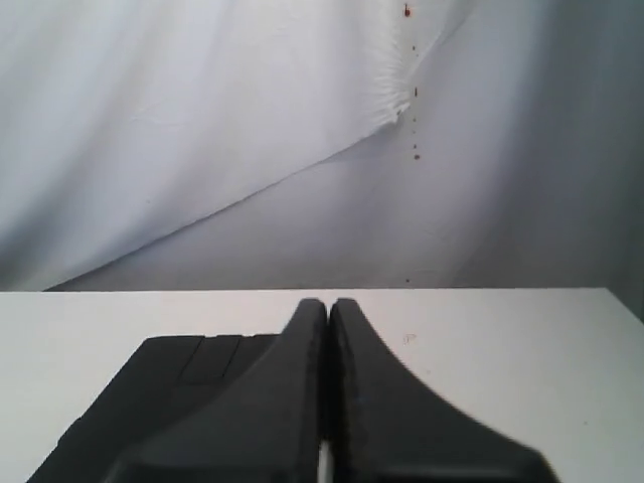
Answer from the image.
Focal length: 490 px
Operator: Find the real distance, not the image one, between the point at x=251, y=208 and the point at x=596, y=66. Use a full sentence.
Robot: Taking depth into account, the point at x=251, y=208 and the point at x=596, y=66 are 671 mm apart.
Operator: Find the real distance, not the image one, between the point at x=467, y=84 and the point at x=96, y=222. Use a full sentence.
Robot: Taking depth into account, the point at x=467, y=84 and the point at x=96, y=222 are 777 mm apart.
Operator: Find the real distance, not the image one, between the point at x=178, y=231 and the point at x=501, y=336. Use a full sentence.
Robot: Taking depth into account, the point at x=178, y=231 and the point at x=501, y=336 are 677 mm apart.
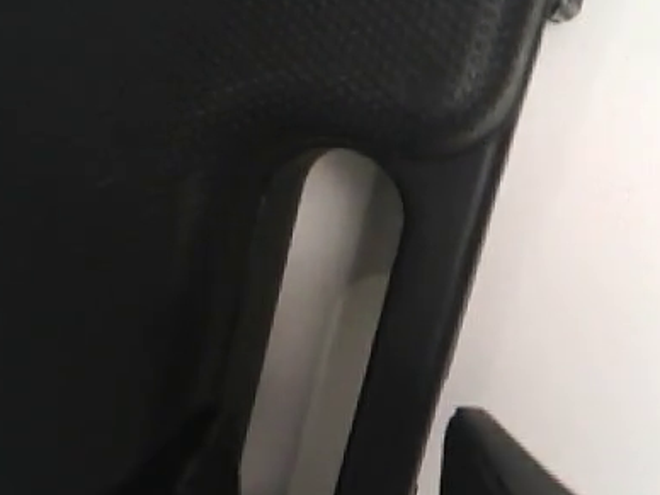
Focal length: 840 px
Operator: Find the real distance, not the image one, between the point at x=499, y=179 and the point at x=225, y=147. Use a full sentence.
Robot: Taking depth into account, the point at x=499, y=179 and the point at x=225, y=147 are 47 mm apart.
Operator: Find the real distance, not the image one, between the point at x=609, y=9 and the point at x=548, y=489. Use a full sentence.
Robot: Taking depth into account, the point at x=609, y=9 and the point at x=548, y=489 are 112 mm apart.
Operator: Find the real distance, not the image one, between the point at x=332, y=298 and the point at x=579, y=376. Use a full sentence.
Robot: Taking depth into account, the point at x=332, y=298 and the point at x=579, y=376 are 56 mm apart.
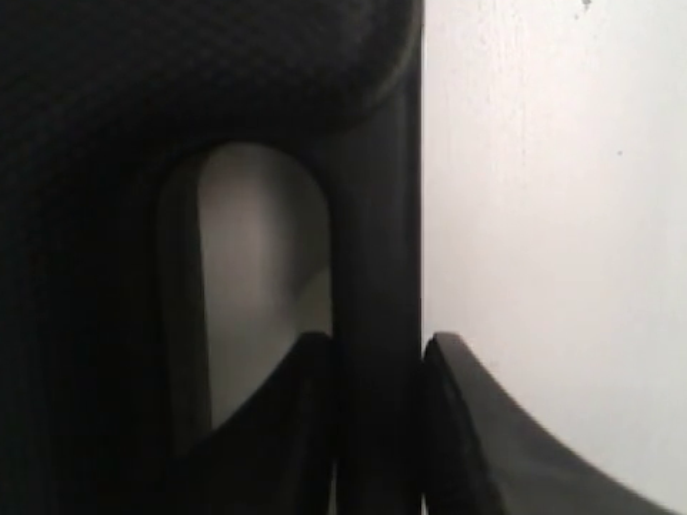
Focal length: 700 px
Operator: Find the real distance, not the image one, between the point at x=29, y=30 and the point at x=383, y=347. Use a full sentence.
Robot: Taking depth into account, the point at x=29, y=30 and the point at x=383, y=347 are 63 mm apart.
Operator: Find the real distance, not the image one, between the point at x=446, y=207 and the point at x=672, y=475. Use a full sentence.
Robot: Taking depth into account, the point at x=446, y=207 and the point at x=672, y=475 are 80 mm apart.
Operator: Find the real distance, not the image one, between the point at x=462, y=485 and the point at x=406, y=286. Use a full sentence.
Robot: Taking depth into account, the point at x=462, y=485 and the point at x=406, y=286 are 32 mm apart.
